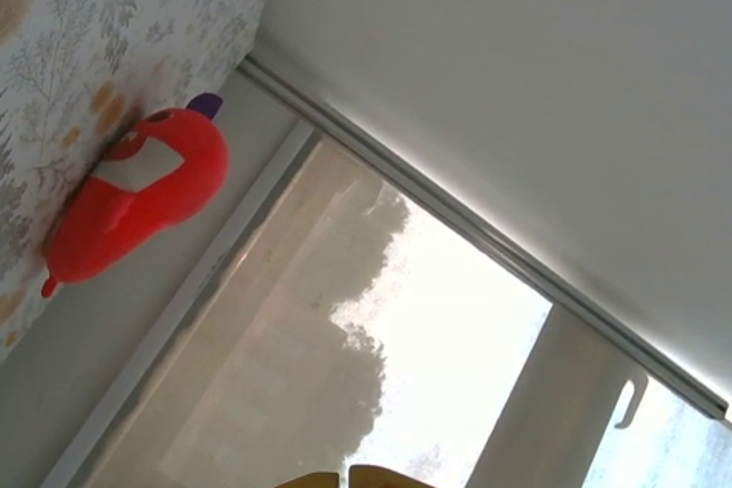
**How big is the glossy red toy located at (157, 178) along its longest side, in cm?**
I'd put the glossy red toy located at (157, 178) at 18.4 centimetres.

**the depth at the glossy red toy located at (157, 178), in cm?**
About 51.7 centimetres.

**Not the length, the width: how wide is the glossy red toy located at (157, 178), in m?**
Somewhere near 0.078 metres.

